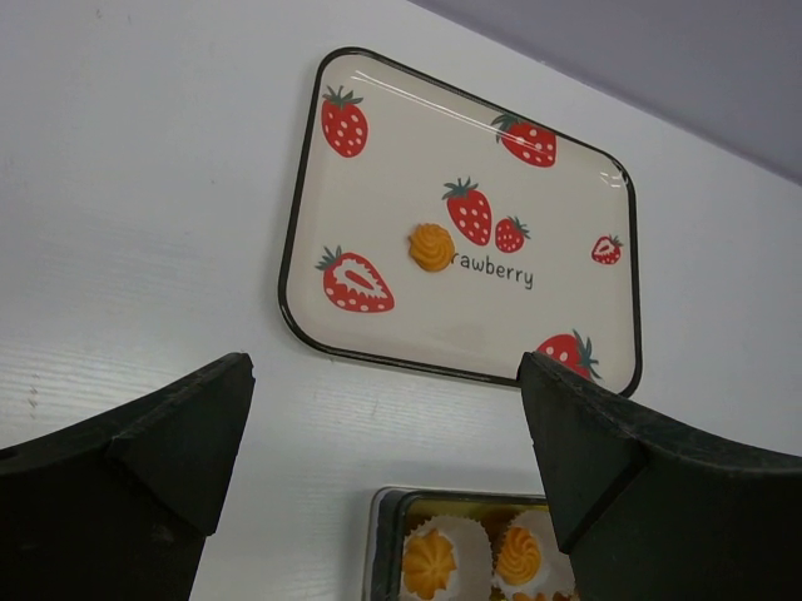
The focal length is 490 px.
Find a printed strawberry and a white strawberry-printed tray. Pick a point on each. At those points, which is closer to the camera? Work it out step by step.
Printed strawberry: pixel (355, 287), depth ≈ 37.8 cm
White strawberry-printed tray: pixel (405, 150), depth ≈ 42.5 cm
Comparison: 37.8 < 42.5
Answer: printed strawberry
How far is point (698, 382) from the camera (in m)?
0.525
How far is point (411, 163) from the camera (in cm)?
42.5
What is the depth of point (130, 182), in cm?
32.8
